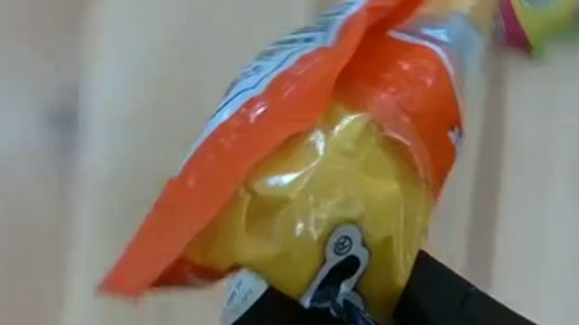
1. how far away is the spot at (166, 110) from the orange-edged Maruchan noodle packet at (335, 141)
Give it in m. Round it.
~0.14 m
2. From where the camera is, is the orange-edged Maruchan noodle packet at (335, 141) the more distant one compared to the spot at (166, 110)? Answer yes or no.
no
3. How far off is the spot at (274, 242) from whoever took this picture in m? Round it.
~0.07 m
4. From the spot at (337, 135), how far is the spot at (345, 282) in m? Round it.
~0.02 m
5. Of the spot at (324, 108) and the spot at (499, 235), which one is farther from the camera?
the spot at (499, 235)
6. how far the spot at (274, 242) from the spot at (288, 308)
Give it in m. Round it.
~0.01 m
